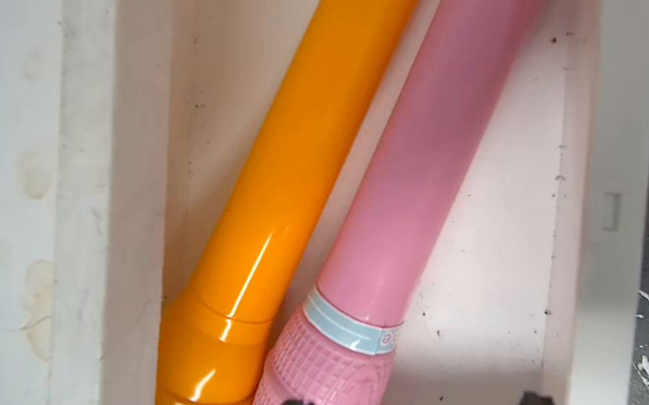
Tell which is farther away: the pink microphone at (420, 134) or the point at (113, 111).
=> The more distant is the pink microphone at (420, 134).
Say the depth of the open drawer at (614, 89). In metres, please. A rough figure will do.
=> Close to 0.10m.
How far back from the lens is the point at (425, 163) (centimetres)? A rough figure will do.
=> Looks like 15cm.
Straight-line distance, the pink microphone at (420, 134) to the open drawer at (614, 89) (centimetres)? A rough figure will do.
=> Looks like 7cm.
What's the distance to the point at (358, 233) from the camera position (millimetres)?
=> Roughly 165mm from the viewpoint.
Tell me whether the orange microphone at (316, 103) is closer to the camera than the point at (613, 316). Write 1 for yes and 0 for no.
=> 0
